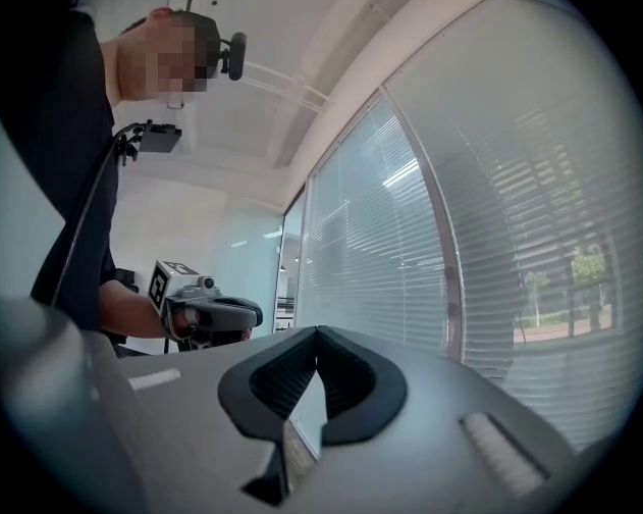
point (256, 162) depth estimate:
81 in
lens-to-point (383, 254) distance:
22 in
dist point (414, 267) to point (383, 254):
5 in
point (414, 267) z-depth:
17 in
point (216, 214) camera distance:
61 in
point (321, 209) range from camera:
41 in
